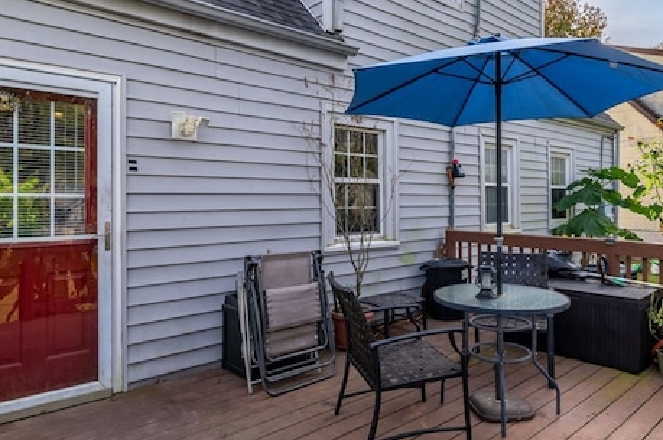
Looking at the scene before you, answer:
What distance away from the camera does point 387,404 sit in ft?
10.2

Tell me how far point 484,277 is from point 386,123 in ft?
8.76

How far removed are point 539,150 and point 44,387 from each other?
7155 mm

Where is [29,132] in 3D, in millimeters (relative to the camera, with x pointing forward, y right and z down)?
(3146, -1876, -565)

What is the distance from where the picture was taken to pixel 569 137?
8.22 m

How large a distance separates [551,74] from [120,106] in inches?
118

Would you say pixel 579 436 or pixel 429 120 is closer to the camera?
pixel 579 436

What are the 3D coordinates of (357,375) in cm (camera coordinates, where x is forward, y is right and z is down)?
(375, 22, 121)

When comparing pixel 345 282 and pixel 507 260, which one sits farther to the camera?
pixel 345 282

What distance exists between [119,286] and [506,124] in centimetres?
551

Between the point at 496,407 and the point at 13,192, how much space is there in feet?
10.7

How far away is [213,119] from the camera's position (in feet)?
12.8

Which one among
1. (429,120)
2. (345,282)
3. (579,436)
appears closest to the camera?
(579,436)

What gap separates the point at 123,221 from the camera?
347 cm

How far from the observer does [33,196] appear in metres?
3.18

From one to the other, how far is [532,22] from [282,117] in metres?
5.11

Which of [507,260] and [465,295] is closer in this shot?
[465,295]

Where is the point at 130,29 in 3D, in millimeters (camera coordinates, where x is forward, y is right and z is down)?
(3486, -1433, -1385)

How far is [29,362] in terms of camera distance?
323 centimetres

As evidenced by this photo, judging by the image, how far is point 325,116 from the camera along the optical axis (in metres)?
4.62

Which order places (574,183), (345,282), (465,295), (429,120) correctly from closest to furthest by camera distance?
(465,295), (429,120), (345,282), (574,183)

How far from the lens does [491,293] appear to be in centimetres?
292

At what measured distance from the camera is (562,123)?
7.91 metres
